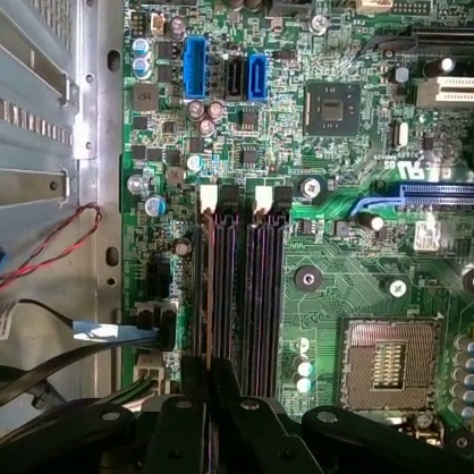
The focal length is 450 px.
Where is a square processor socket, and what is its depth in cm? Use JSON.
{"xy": [390, 353], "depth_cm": 19.6}
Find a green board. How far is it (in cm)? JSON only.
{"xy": [425, 248], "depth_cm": 19.2}
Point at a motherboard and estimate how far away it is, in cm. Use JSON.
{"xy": [329, 189], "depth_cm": 18.8}
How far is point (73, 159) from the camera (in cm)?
18.5
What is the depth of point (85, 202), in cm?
19.7
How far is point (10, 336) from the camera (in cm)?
20.2
